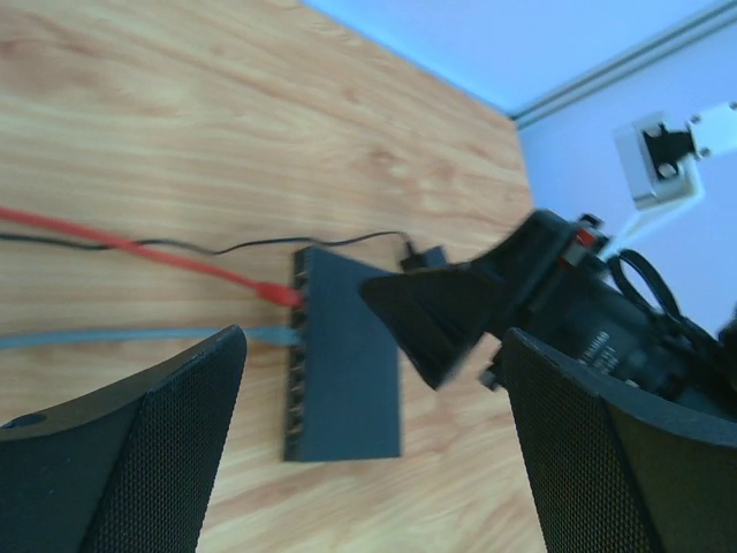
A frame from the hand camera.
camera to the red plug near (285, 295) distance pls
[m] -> 0.330 m.
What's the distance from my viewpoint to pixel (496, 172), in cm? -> 67.0 cm.
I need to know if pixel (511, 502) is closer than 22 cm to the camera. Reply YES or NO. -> NO.
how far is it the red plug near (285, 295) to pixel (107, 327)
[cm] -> 11.5 cm.
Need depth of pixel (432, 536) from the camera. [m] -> 0.401 m.
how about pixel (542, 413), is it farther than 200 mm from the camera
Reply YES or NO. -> NO.
